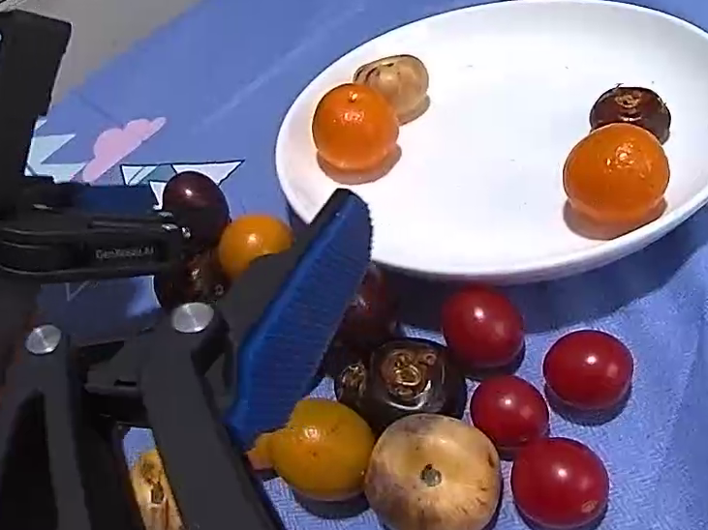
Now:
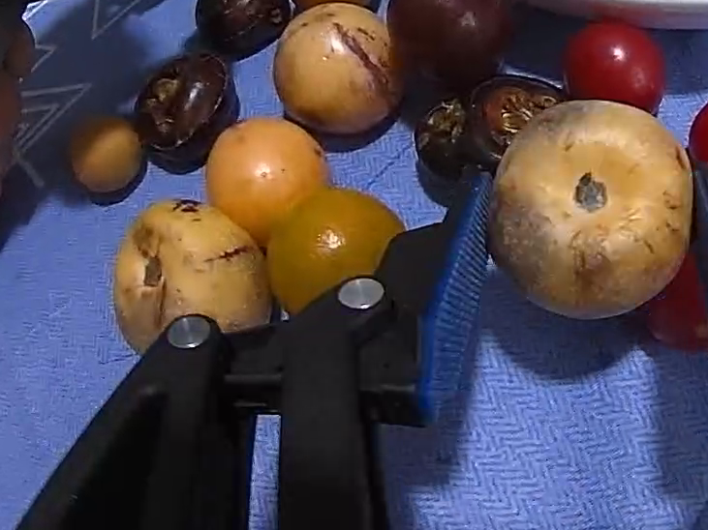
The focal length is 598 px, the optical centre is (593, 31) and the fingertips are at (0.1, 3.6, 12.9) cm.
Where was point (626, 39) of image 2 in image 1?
[484, 302]
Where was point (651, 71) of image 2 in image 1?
[509, 323]
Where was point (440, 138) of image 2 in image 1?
[351, 392]
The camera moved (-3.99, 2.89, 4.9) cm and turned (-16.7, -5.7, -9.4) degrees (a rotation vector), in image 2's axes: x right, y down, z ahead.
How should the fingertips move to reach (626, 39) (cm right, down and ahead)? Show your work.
In image 1: (484, 302)
Lens distortion: too large to triangulate
Depth ≈ 17.6 cm
Right of the camera = (x - centre x) × depth / focal length = (626 - 593) × 17.6 / 598 = 1.0 cm
Down from the camera = (y - centre y) × depth / focal length = (39 - 31) × 17.6 / 598 = 0.2 cm
From the fingertips = (right, down, depth) - fingertips = (1.0, 0.2, 17.6) - (0.1, 3.6, 12.9) = (0.9, -3.4, 4.7) cm
Would closing now pinch that exact spot? no
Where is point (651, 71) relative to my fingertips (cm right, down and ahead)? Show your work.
In image 1: (509, 323)
Lens distortion: too large to triangulate
Depth ≈ 17.4 cm
Right of the camera = (x - centre x) × depth / focal length = (651 - 593) × 17.4 / 598 = 1.7 cm
Down from the camera = (y - centre y) × depth / focal length = (71 - 31) × 17.4 / 598 = 1.2 cm
From the fingertips = (right, down, depth) - fingertips = (1.7, 1.2, 17.4) - (0.1, 3.6, 12.9) = (1.6, -2.4, 4.5) cm
Would closing now pinch that exact spot? no
